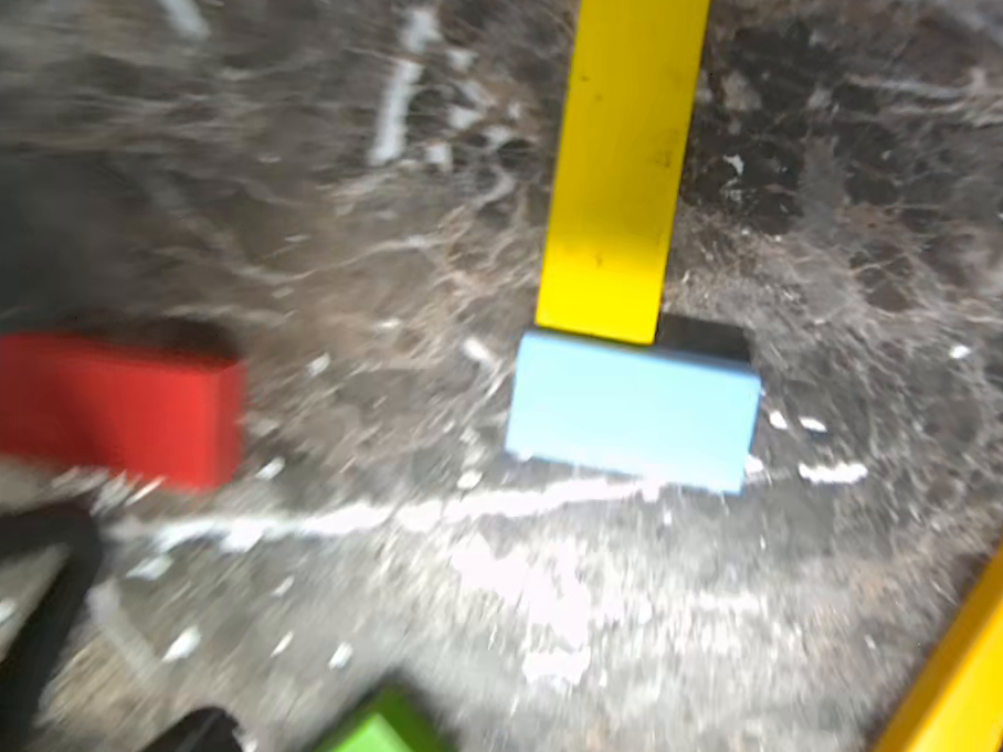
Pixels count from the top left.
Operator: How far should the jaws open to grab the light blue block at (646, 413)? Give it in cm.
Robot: Something like 2.9 centimeters.
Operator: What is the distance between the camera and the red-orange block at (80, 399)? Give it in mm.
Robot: Approximately 188 millimeters.
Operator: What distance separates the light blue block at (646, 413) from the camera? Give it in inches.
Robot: It's roughly 7.2 inches from the lens.
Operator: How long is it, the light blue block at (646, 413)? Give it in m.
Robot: Maybe 0.059 meters.
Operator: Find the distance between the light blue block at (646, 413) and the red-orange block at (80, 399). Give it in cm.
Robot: ~14.3 centimeters
